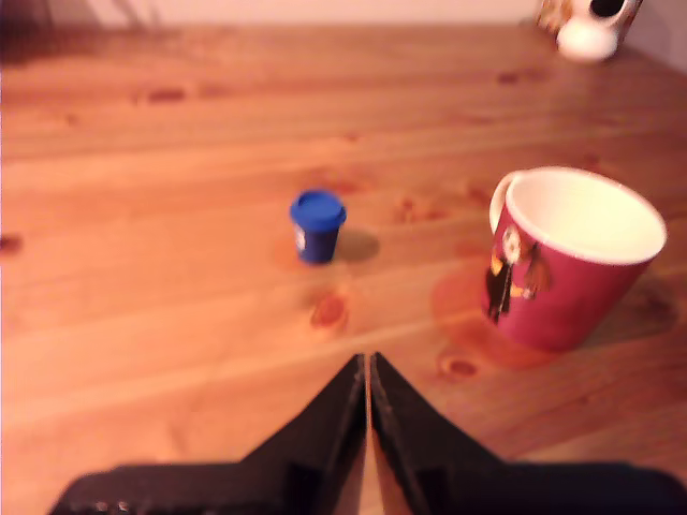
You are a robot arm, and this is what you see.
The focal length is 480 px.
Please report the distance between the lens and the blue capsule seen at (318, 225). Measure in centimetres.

30.2

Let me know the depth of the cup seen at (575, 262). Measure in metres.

0.239

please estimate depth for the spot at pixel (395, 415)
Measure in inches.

3.6

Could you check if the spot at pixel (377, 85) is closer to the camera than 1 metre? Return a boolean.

True

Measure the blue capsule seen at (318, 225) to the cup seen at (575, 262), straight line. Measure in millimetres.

146

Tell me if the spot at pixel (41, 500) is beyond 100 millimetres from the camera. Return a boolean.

True

